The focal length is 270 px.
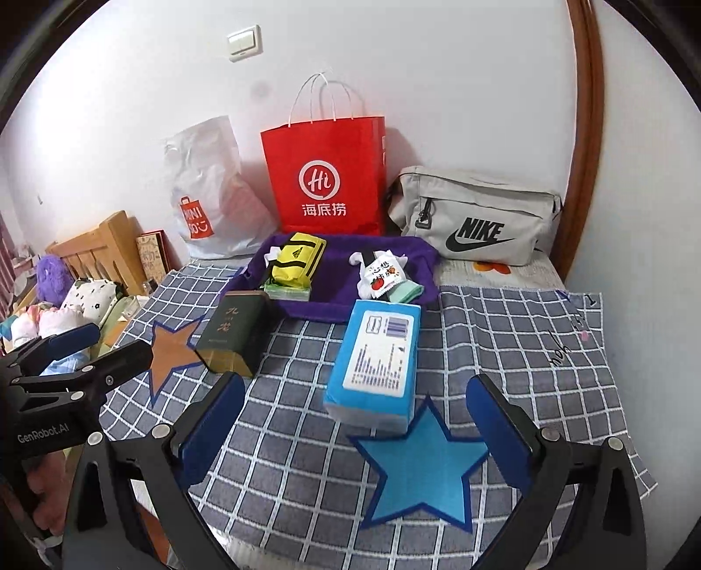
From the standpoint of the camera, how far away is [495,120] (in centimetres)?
44.5

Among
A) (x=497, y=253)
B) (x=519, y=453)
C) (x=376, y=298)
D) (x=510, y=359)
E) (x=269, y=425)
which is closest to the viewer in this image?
(x=519, y=453)

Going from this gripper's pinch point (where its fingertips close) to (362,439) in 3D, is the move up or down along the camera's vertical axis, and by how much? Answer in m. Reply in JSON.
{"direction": "down", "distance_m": 0.123}

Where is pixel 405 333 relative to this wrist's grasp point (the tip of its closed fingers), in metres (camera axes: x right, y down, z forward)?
(0.058, 0.005, 0.187)

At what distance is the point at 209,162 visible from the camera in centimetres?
42.5

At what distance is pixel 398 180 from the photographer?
20.98 inches

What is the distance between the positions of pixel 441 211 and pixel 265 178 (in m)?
0.446

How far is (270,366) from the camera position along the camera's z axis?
1.189 feet

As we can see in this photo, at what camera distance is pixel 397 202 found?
53.7 centimetres

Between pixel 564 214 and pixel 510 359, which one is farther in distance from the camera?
pixel 564 214

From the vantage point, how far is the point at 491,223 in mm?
460

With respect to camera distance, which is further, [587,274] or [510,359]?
[587,274]

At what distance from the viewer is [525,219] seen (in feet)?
1.463

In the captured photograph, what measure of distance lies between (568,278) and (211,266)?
93.3 cm

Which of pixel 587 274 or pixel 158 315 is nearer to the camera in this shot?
pixel 158 315

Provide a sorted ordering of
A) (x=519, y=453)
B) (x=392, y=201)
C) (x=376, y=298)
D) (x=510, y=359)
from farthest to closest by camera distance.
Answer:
(x=392, y=201) → (x=376, y=298) → (x=510, y=359) → (x=519, y=453)

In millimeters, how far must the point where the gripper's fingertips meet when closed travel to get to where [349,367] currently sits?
164

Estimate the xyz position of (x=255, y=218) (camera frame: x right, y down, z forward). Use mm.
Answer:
(-223, -176, 550)

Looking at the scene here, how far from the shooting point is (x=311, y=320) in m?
0.424

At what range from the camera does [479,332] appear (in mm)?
373

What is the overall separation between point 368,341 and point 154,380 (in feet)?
1.168

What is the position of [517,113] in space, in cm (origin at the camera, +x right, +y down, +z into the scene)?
(36.1, -41.5, 41.8)

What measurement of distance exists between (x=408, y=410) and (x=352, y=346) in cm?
10.0

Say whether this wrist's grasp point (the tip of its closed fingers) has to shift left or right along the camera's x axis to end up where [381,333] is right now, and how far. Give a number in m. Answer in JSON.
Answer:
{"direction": "right", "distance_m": 0.030}

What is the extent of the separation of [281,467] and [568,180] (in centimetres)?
82.3

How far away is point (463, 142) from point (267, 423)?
2.115 feet

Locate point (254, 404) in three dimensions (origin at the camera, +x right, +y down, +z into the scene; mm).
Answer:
(-132, 139, 316)
